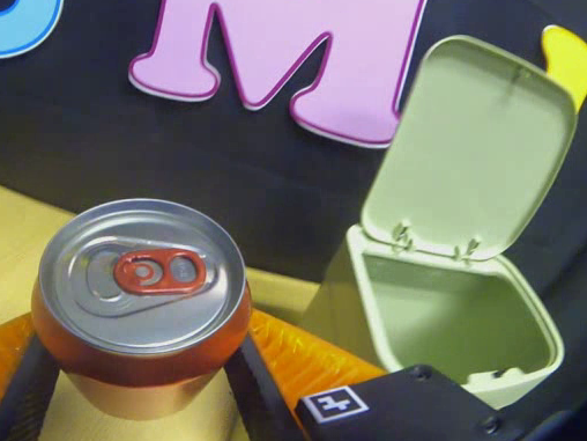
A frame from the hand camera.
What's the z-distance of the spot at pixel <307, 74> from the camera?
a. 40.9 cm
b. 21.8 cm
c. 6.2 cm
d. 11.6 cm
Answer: a
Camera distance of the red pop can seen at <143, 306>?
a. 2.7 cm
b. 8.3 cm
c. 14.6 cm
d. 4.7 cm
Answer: b
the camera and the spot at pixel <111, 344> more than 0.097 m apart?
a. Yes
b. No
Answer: b
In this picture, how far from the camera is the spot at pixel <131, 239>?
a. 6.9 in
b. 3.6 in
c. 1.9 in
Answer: b
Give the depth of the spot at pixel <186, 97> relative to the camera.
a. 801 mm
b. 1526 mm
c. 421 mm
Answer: c
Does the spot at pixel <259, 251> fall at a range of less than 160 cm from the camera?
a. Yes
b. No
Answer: a
